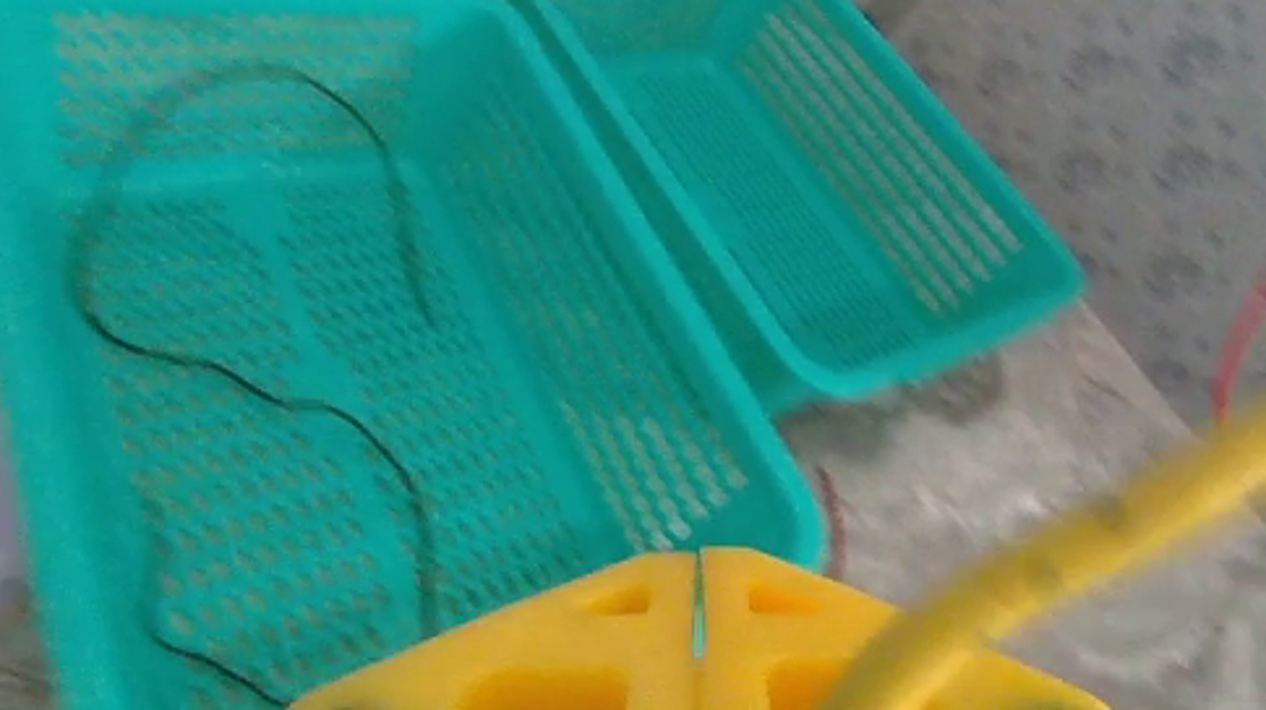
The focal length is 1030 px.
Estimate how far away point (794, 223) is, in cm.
69.9
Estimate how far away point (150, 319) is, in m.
0.45
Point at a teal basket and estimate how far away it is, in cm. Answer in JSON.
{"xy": [484, 304], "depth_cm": 53.3}
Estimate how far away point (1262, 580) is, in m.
0.67
